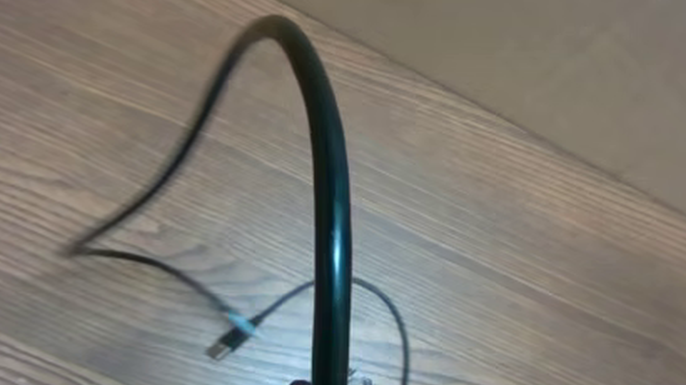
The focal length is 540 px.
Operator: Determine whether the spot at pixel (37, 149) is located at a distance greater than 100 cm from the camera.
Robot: no
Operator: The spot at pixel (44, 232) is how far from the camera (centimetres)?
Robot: About 41.1 cm from the camera.
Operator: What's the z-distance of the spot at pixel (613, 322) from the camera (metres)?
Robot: That's 0.532 m.
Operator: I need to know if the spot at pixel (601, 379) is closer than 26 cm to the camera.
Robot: no
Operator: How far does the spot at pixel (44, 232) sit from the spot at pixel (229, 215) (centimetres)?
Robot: Looks like 14.2 cm.
